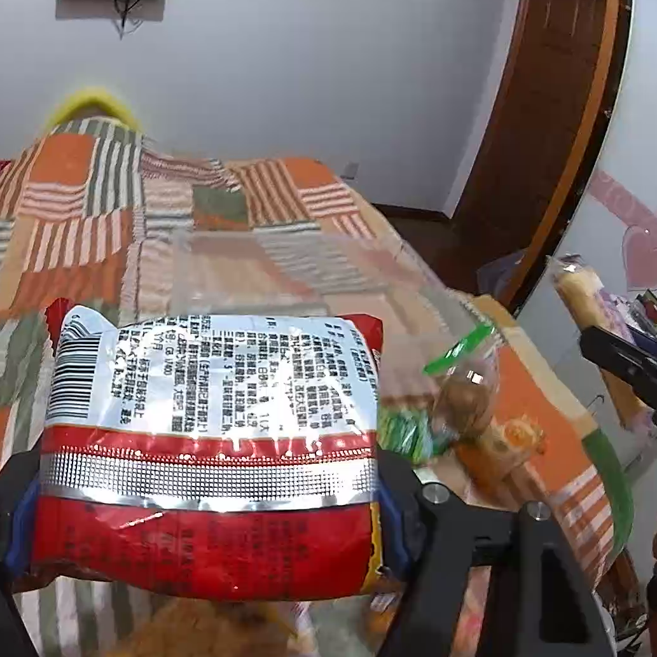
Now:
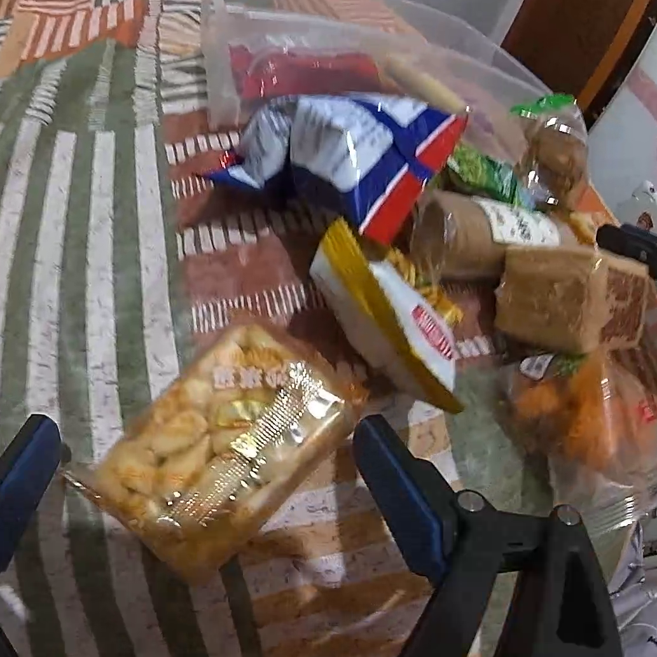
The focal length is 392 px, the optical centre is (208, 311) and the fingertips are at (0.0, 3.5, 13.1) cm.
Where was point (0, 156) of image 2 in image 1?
[20, 438]
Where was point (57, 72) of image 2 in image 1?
[56, 349]
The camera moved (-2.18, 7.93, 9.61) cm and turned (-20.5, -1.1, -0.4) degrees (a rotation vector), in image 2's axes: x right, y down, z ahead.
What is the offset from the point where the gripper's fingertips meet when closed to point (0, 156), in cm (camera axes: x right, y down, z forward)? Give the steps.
Same point in image 1: (20, 438)
Lens distortion: too large to triangulate
Depth ≈ 18.0 cm
Right of the camera ≈ -11.3 cm
Down from the camera ≈ -8.5 cm
From the fingertips = (right, down, depth) − fingertips = (-11.3, -8.5, 18.0) − (0.0, 3.5, 13.1) = (-11.3, -12.0, 4.9) cm
Between the fingers? no
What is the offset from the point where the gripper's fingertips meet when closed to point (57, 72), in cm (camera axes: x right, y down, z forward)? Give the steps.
Same point in image 1: (56, 349)
Lens distortion: too large to triangulate
Depth ≈ 21.6 cm
Right of the camera ≈ -10.3 cm
Down from the camera ≈ -16.3 cm
From the fingertips = (right, down, depth) − fingertips = (-10.3, -16.3, 21.6) − (0.0, 3.5, 13.1) = (-10.3, -19.8, 8.5) cm
Between the fingers? no
